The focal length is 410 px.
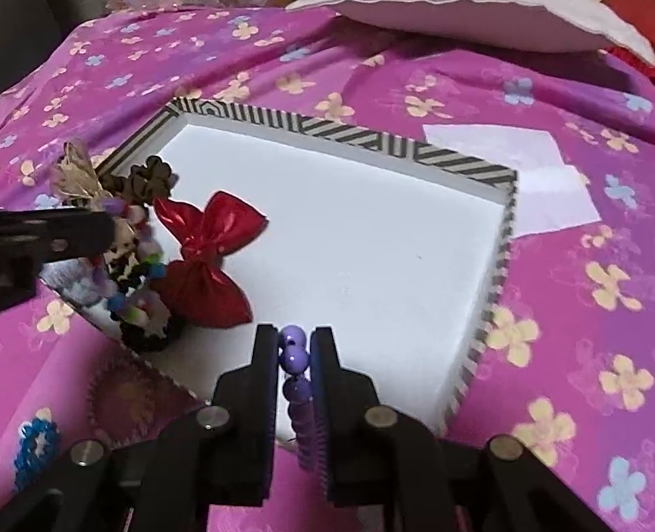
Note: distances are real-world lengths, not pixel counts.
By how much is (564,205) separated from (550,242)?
0.138 ft

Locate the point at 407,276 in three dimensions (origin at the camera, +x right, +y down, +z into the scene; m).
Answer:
(0.053, 0.007, 0.268)

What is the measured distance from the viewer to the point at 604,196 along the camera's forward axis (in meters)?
0.30

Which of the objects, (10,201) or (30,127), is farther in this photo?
(30,127)

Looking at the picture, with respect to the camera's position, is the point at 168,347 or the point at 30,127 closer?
the point at 168,347

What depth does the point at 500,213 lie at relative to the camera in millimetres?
289

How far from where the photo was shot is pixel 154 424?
0.22m

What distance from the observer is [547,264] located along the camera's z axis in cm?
26.5

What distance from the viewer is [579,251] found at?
268 mm

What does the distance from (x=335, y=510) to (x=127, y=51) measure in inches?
28.23

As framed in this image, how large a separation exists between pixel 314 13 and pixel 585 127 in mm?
425

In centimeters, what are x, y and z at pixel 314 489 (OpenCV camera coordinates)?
(-0.4, 12.1, 19.6)

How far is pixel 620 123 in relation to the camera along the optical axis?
13.31 inches

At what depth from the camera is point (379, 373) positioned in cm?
23.1

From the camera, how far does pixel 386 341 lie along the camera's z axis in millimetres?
242

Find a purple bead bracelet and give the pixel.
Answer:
(296, 357)

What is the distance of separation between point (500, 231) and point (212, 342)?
0.700ft

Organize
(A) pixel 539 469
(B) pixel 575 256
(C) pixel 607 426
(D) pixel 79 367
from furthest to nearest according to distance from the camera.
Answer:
(B) pixel 575 256, (D) pixel 79 367, (C) pixel 607 426, (A) pixel 539 469
